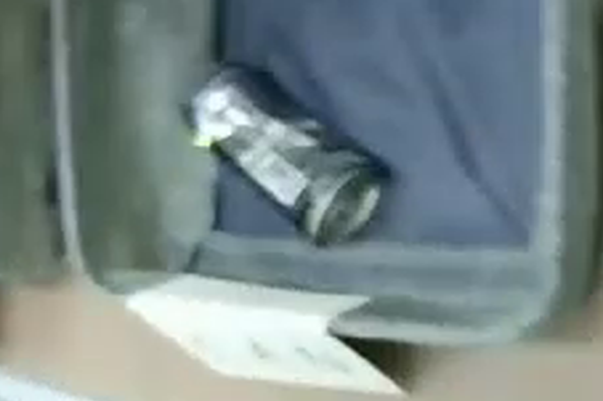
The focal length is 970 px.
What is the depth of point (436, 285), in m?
0.509
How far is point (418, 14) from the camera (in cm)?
50.9
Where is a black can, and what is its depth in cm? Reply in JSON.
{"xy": [248, 118], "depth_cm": 52.4}
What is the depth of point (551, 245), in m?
0.411
